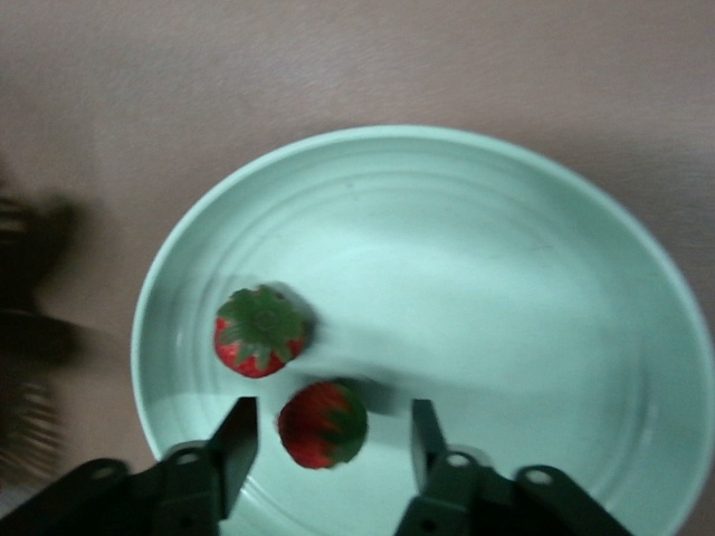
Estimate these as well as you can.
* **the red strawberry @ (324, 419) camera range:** 156 mm
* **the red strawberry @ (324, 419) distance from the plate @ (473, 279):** 73 mm
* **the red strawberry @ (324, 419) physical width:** 31 mm
